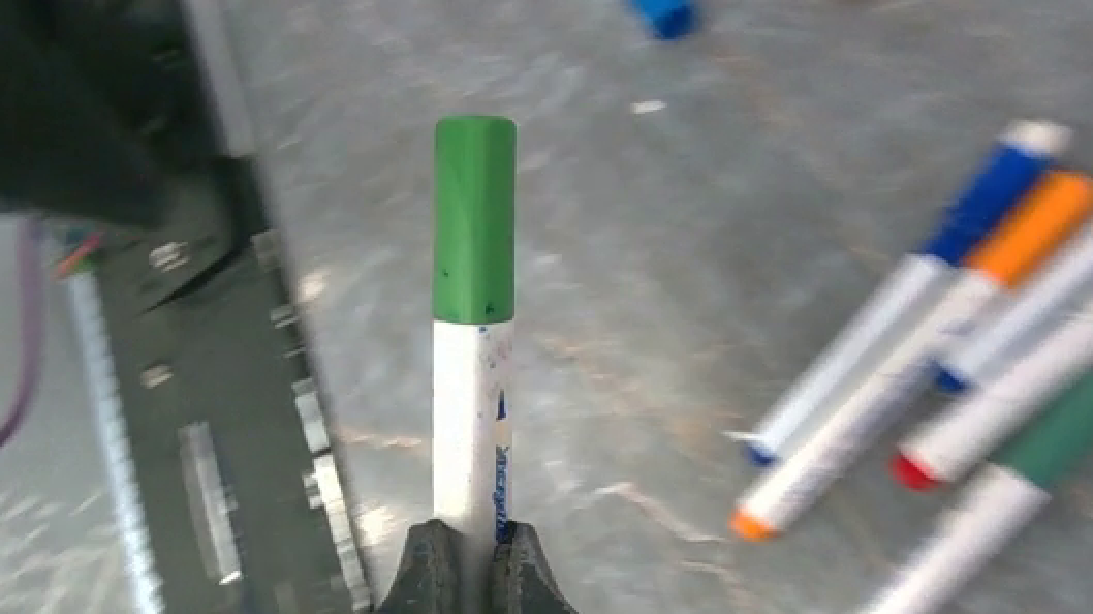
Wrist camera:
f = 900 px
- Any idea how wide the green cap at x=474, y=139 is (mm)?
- It's about 11 millimetres across.
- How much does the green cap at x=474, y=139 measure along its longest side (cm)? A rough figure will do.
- My estimate is 3 centimetres.
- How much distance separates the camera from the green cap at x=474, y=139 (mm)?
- Depth: 128 millimetres.
